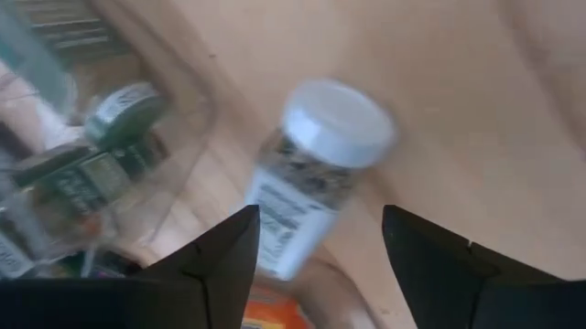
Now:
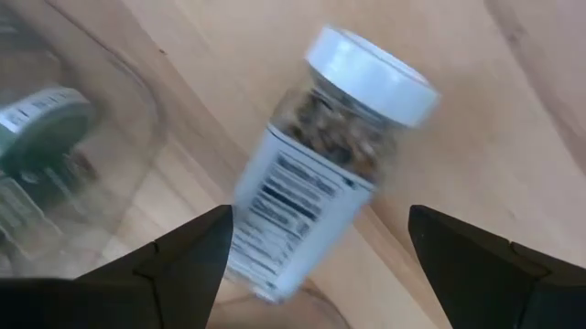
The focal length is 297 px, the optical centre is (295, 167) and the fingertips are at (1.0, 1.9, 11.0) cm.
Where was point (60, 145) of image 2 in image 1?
[141, 127]
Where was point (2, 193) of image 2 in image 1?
[100, 164]
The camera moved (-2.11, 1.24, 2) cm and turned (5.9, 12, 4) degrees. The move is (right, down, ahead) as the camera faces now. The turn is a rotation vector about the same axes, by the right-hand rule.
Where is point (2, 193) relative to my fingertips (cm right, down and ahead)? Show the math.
In image 1: (100, 164)
Lens distortion: small
Without the rotation = (100, 164) rotated by (-5.9, -12, -4) degrees = (-6, 216)
Disparity in y = 216 - 193 = 23 px
Pixels from centre = 216 - 167 = 49 px
Depth = (focal length * move down - pixels from centre * move ahead) / disparity = (297 * 1.24 - 49 * 2) / 23 = (368.28 - 98) / 23 = 270.28 / 23 = 11.8 cm
Right of the camera: about -11.8 cm
Down from the camera: about 1.0 cm
From the fingertips = (right, down, depth) - fingertips = (-11.8, 1.0, 11.8) - (1.0, 1.9, 11.0) = (-12.8, -0.9, 0.8) cm
Would closing now pinch that exact spot? no
